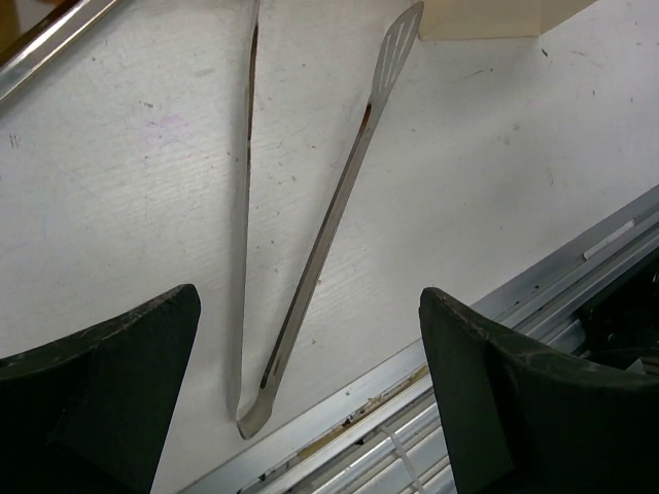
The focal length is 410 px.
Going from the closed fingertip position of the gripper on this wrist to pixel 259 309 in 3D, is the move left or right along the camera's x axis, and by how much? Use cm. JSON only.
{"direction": "left", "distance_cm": 3.1}

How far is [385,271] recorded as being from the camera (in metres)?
0.273

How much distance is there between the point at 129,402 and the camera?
0.328 feet

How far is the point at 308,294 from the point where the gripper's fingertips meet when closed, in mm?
103

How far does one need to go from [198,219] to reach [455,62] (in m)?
0.219

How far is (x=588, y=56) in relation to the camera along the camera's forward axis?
0.349 m

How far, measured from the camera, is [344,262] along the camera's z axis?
26.2cm

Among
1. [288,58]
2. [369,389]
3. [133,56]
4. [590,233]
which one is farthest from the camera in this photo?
[590,233]

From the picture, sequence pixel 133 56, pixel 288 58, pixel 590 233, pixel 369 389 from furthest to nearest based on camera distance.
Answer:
pixel 590 233 → pixel 369 389 → pixel 288 58 → pixel 133 56

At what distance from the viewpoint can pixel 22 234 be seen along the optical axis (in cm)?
19.8

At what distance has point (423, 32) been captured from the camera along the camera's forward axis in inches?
11.09

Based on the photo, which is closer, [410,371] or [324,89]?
[324,89]

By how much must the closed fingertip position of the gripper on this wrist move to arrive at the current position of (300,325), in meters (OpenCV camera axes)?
(-0.008, 0.029, 0.100)

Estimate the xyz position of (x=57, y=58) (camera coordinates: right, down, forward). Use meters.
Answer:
(-0.135, -0.099, 0.204)

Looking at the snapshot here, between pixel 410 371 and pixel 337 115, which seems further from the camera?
pixel 410 371

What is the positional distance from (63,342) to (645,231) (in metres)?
0.469

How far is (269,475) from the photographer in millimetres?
245

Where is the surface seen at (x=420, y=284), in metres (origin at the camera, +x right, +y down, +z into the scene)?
(0.069, 0.023, 0.283)

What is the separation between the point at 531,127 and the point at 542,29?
0.242ft

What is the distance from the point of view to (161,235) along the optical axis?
0.222 meters

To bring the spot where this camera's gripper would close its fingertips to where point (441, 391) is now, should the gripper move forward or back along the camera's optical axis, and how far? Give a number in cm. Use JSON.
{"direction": "back", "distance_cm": 2.5}

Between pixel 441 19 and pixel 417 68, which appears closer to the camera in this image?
pixel 441 19

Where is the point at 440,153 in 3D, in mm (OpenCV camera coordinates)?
(85, -70, 290)

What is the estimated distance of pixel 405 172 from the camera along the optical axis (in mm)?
279

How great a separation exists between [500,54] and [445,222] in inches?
5.70

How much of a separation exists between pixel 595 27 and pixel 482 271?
0.819 feet

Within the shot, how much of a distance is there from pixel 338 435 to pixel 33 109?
0.255 metres
